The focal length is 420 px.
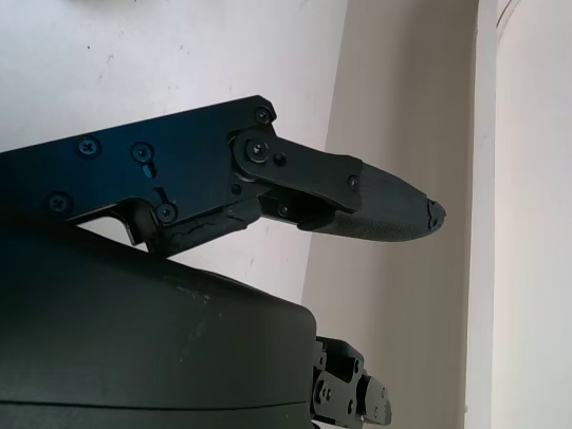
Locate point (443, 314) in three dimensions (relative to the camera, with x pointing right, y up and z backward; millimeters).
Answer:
(240, -152, -634)

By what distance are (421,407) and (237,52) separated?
0.533 meters

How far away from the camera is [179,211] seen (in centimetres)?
7.7

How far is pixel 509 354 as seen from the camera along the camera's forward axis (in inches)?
24.03

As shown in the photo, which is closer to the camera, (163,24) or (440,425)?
(163,24)

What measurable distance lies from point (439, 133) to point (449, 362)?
0.389m

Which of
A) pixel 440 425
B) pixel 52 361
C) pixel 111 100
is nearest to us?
pixel 52 361

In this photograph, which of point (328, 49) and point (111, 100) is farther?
point (328, 49)

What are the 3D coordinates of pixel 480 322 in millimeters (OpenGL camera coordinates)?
(253, -141, -541)

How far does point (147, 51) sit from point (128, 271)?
0.854 feet

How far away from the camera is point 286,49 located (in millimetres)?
515

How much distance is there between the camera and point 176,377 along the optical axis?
0.066 m

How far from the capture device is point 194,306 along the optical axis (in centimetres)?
6.9

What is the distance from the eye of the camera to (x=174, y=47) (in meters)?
0.309

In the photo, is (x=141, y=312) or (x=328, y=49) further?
(x=328, y=49)

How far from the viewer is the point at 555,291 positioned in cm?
61.4

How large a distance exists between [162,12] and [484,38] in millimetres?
596

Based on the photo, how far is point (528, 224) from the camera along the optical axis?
25.94 inches

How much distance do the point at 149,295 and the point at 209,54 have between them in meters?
0.331

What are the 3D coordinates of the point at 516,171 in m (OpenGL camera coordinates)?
(0.390, 0.073, -0.697)

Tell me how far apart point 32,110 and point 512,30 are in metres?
0.876

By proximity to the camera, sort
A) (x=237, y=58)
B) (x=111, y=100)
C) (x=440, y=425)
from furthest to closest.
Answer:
(x=440, y=425) > (x=237, y=58) > (x=111, y=100)

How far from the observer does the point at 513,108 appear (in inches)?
29.19
